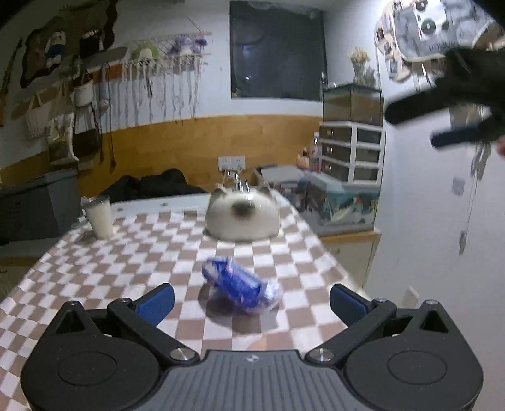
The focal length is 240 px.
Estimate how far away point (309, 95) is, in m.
1.39
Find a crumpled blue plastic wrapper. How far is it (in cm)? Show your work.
Pixel: (241, 286)
Edges: (201, 266), (277, 306)
Apparent span = √((277 - 201)² + (306 - 266)²) = 86 px
True span ≈ 12.5 cm
Depth = focal length · true span / apparent span = 240 · 12.5 / 86 = 34.9 cm
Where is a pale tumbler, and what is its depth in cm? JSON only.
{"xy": [99, 217], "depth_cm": 53.1}
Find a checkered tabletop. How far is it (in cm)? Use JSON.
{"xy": [142, 262], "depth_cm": 45.3}
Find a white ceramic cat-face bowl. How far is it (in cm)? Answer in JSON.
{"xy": [242, 215], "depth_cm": 50.7}
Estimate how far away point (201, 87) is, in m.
1.25
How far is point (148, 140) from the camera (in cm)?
131.9
